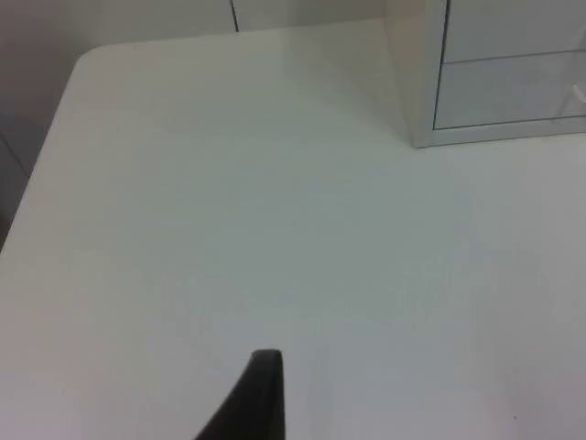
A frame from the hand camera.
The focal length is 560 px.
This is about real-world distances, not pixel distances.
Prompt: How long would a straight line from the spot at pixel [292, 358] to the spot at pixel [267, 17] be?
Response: approx. 49.3 cm

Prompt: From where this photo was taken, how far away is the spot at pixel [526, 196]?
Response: approx. 52.0 cm

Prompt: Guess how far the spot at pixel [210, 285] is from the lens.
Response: approx. 48.5 cm

